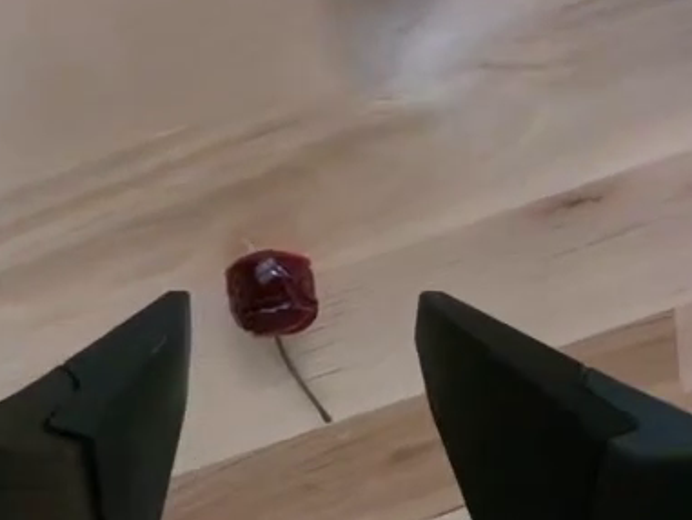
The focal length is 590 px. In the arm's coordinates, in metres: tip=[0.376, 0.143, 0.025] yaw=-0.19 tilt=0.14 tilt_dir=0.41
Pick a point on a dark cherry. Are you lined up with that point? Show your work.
Dark cherry: pixel (271, 291)
Going straight down, the gripper lands at: (299, 285)
Offset right in the picture ≈ -0.006 m
Offset up in the picture ≈ -0.002 m
Picture right, in the arm's axes = (cos(yaw), sin(yaw)) = (cos(-0.19), sin(-0.19)) = (0.982, -0.189)
Picture up, in the arm's axes = (-sin(yaw), cos(yaw)) = (0.189, 0.982)
Move = offset right × picture right + offset up × picture up = -0.006 × (0.982, -0.189) + (-0.002) × (0.189, 0.982) = (-0.006, -0.001) m
Target = tip + move = (0.376, 0.143) + (-0.006, -0.001) = (0.370, 0.142) m
Length of the move = √((-0.006)² + (-0.001)²) = 0.006 m
Lined up (within 0.02 m)? 0.006 < 0.02, so yes
